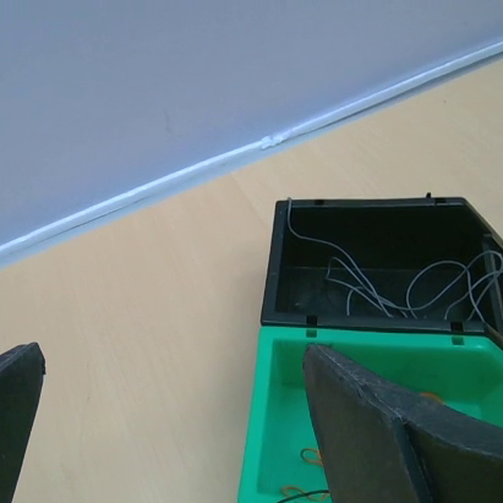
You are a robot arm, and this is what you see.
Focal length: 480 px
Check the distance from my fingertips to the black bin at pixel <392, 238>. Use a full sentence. The gap from the gripper tips to the black bin at pixel <392, 238> is around 12.0 inches.
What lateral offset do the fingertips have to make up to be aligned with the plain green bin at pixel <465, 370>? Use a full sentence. To line the gripper up with the plain green bin at pixel <465, 370>, it needs to move 7.2 inches right.
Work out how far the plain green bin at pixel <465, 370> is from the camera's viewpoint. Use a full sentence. The camera depth at the plain green bin at pixel <465, 370> is 12.0 inches.
